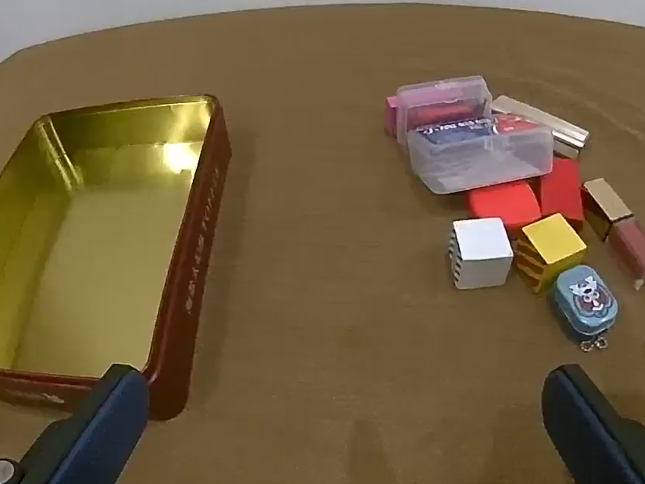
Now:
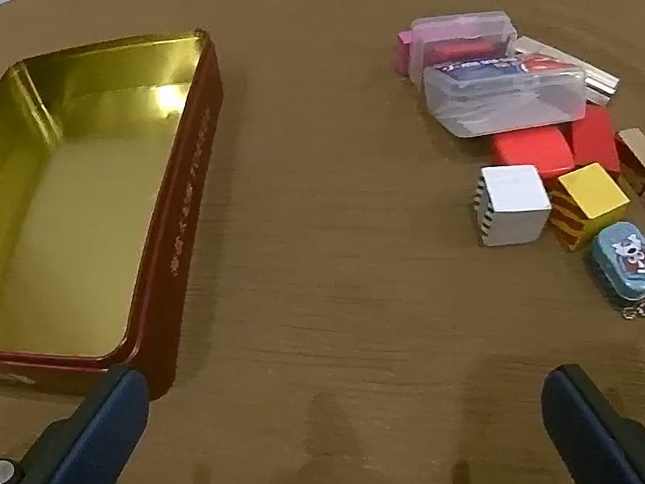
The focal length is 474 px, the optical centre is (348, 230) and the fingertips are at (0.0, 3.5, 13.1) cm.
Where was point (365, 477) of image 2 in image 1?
out of view
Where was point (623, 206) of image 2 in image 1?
[581, 251]
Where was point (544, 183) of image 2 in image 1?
[509, 233]
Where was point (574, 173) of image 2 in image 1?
[537, 223]
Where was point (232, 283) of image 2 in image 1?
[240, 325]
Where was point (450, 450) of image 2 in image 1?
[425, 468]
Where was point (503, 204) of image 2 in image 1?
[470, 252]
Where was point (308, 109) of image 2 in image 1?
[307, 168]
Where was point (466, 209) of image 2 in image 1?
[443, 258]
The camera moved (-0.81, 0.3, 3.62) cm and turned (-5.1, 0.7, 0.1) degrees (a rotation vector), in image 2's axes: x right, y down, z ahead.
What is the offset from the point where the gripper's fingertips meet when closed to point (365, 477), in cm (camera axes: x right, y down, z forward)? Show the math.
In image 1: out of view, so can't triangulate
Estimated depth ≈ 17.6 cm
Right of the camera ≈ 0.7 cm
Down from the camera ≈ 10.1 cm
From the fingertips = (right, down, depth) - fingertips = (0.7, 10.1, 17.6) - (0.0, 3.5, 13.1) = (0.7, 6.6, 4.5) cm
Between the fingers? no
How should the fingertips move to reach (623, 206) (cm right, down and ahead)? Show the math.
In image 1: (581, 251)
Lens distortion: too large to triangulate
Estimated depth ≈ 21.7 cm
Right of the camera ≈ 14.3 cm
Down from the camera ≈ -1.3 cm
From the fingertips = (right, down, depth) - fingertips = (14.3, -1.3, 21.7) - (0.0, 3.5, 13.1) = (14.3, -4.8, 8.6) cm
Between the fingers? no
